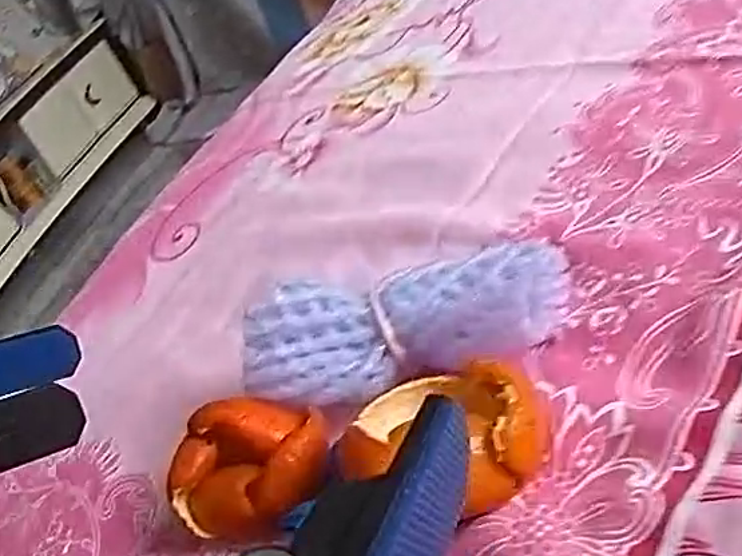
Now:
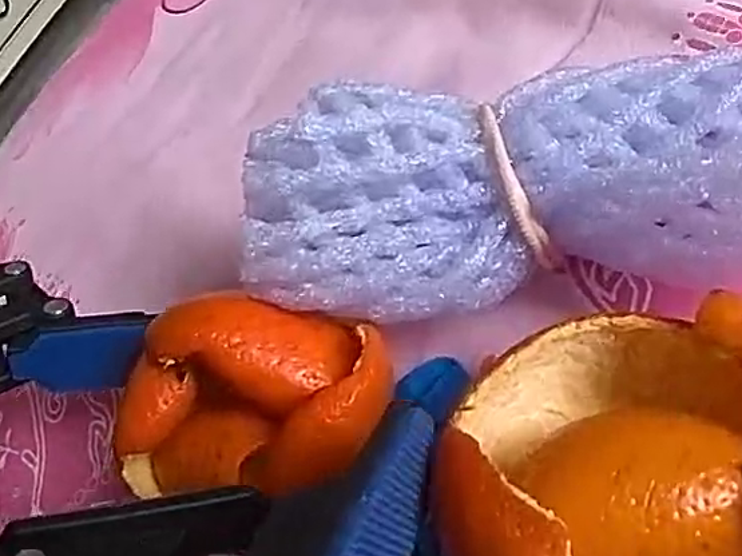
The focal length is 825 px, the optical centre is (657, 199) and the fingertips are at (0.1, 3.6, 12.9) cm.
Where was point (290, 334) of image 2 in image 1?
[271, 412]
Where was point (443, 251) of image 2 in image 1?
[351, 364]
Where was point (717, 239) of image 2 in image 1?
[487, 337]
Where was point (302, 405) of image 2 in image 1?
[276, 450]
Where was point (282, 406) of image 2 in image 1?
[266, 453]
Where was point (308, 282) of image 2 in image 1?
[280, 383]
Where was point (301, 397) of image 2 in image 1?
[275, 445]
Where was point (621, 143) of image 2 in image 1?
[439, 297]
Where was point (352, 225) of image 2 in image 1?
[302, 350]
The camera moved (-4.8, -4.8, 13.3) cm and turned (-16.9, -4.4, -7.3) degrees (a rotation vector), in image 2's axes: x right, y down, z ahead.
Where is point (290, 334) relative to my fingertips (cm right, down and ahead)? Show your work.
Match in image 1: (271, 412)
Lens distortion: too large to triangulate
Estimated depth ≈ 14.9 cm
Right of the camera ≈ -7.2 cm
Down from the camera ≈ 2.7 cm
Offset = (right, down, depth) − fingertips = (-7.2, 2.7, 14.9) − (0.1, 3.6, 12.9) = (-7.3, -0.9, 2.0) cm
Between the fingers? no
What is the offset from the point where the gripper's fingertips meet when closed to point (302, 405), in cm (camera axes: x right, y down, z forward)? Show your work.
Match in image 1: (276, 450)
Lens distortion: too large to triangulate
Estimated depth ≈ 14.2 cm
Right of the camera ≈ -6.7 cm
Down from the camera ≈ 3.9 cm
Offset = (right, down, depth) − fingertips = (-6.7, 3.9, 14.2) − (0.1, 3.6, 12.9) = (-6.8, 0.3, 1.3) cm
Between the fingers? no
